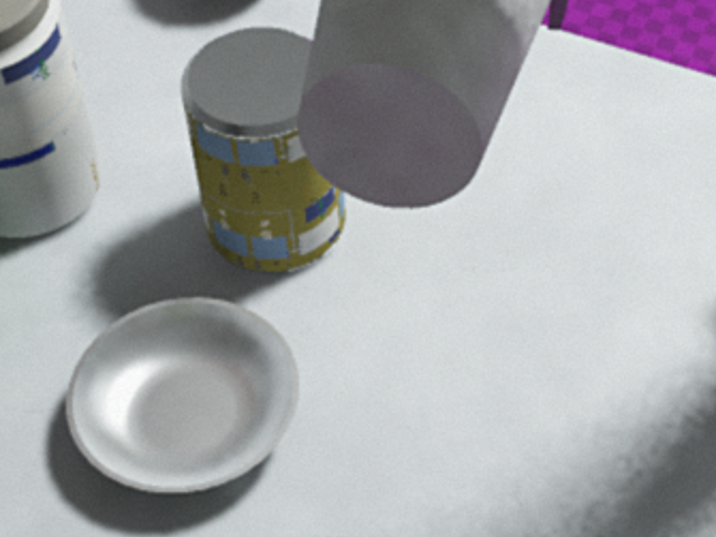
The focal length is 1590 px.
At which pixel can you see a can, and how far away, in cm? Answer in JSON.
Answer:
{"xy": [257, 152], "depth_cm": 75.0}

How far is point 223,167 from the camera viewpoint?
0.765 metres

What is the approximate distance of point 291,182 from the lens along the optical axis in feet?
2.529

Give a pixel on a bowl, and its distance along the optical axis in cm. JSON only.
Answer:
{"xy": [182, 394], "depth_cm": 77.8}

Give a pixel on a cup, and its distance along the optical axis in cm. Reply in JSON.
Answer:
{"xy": [419, 41], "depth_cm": 43.8}

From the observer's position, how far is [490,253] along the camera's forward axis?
0.828m

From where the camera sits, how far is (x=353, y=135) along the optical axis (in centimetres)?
45.3

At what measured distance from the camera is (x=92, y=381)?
77.1 centimetres

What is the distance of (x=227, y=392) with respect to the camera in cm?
77.8
